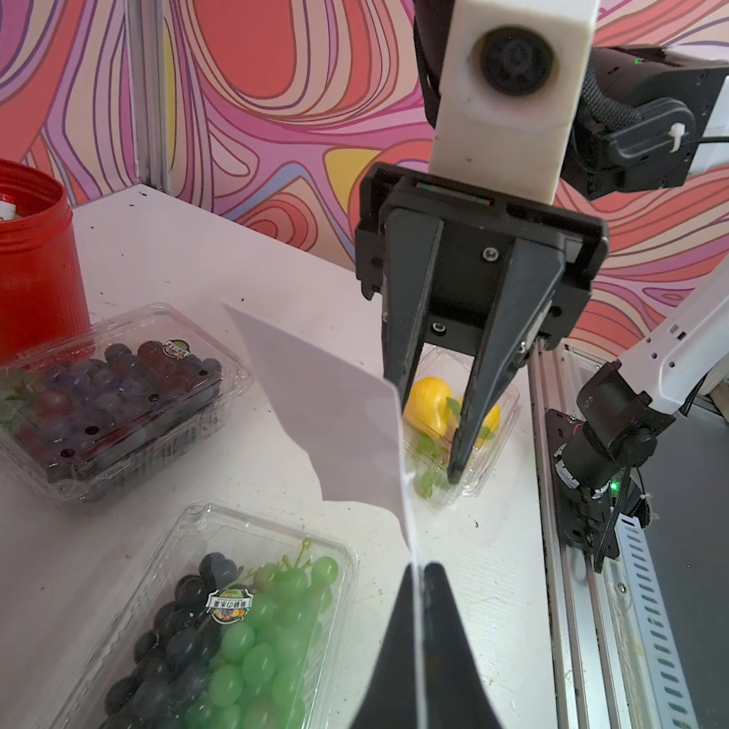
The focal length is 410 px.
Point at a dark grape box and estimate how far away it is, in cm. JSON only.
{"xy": [219, 649], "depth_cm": 23.8}
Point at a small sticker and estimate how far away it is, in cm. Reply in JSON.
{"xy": [231, 603], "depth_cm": 25.4}
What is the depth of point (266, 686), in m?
0.23
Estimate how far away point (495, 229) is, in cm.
14.6
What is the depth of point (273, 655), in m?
0.24
